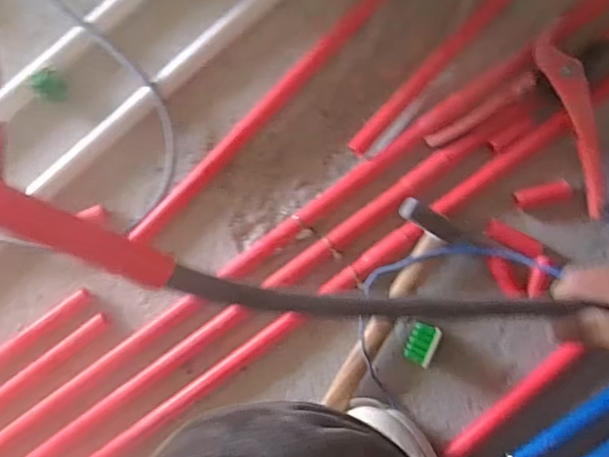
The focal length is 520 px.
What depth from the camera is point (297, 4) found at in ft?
2.022

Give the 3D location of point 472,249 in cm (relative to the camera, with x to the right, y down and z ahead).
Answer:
(17.8, 2.2, 55.0)

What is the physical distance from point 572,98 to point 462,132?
0.368 feet

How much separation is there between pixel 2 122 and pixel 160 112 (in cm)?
21.1

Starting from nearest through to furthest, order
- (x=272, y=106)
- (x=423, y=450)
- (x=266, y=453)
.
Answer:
(x=266, y=453) < (x=423, y=450) < (x=272, y=106)

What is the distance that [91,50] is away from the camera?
2.040 feet

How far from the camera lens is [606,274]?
15.05 inches

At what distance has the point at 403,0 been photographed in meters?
0.617

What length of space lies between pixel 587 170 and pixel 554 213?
2.17 inches

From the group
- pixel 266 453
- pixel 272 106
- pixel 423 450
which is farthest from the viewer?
pixel 272 106

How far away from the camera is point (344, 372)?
1.852 feet

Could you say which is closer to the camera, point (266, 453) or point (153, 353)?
point (266, 453)

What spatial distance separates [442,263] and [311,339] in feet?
0.576

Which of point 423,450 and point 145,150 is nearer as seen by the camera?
point 423,450

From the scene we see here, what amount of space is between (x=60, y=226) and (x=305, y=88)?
1.407ft

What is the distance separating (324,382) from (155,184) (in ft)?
1.006

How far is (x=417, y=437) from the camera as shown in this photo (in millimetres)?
544

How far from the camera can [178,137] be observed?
613 millimetres

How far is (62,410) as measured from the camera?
1.985 feet

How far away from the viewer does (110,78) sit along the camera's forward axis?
2.081ft

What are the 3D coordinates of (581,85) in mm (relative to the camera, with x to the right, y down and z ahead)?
(286, -148, 539)

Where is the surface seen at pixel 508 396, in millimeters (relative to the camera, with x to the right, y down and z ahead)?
(218, 180, 557)

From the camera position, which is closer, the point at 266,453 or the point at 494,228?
the point at 266,453
